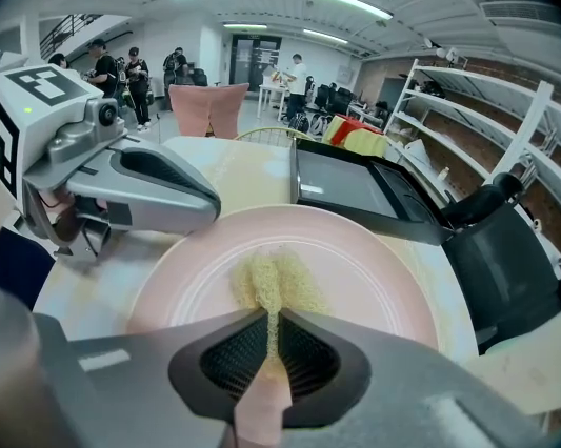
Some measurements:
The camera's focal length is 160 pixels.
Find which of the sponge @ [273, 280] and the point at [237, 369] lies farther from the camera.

The sponge @ [273, 280] is the more distant one.

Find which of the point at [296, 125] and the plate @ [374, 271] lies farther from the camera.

The point at [296, 125] is the more distant one.

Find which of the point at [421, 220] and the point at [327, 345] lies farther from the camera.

The point at [421, 220] is the more distant one.

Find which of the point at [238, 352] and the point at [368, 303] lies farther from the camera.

The point at [368, 303] is the more distant one.

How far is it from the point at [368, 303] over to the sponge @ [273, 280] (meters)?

The distance is about 0.10 metres.

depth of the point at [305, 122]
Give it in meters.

About 2.66 metres.

